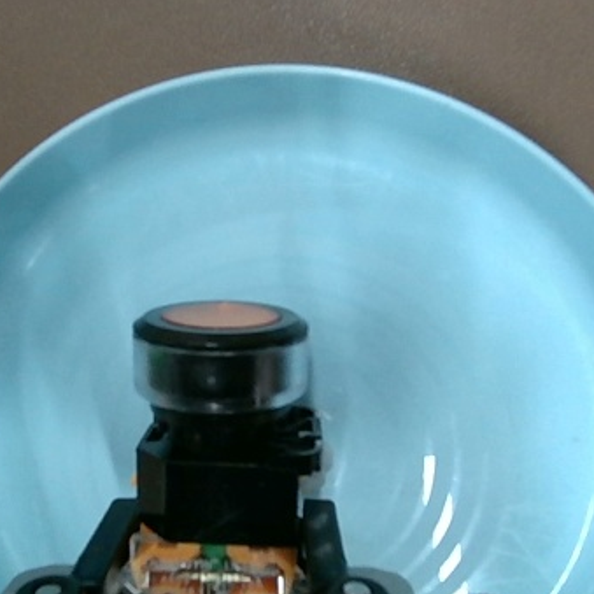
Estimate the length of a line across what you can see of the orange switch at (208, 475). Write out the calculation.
True size ≈ 3.3 cm
Edge pixels: (138, 472), (301, 479)
Size in pixels = √((301 - 138)² + (479 - 472)²) = 163 px
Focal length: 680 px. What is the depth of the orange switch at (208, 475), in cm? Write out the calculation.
Distance = focal length × true size / size in pixels = 680 × 3.3 / 163 = 13.8 cm
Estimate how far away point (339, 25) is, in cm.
15.7
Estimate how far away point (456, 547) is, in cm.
16.8
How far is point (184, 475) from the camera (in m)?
0.131
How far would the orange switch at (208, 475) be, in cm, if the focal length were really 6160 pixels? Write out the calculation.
Distance = focal length × true size / size in pixels = 6160 × 3.3 / 163 = 124.7 cm
